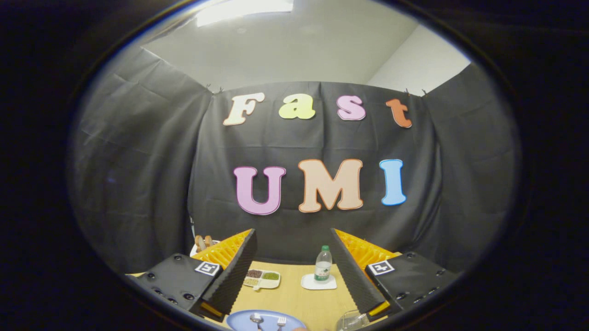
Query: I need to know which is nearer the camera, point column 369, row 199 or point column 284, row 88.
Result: Point column 369, row 199.
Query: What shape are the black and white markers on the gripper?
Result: Square
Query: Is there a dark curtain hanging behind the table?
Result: Yes, a dark curtain hangs behind the table.
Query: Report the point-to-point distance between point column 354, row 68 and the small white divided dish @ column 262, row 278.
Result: Approx. 333.8 cm.
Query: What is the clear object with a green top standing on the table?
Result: It is a plastic bottle.
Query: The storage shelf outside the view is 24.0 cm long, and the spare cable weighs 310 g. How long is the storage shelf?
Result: The storage shelf is 24.0 cm long.
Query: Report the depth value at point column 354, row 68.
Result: Approx. 200.2 cm.
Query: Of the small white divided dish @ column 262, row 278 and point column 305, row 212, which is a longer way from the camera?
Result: Point column 305, row 212.
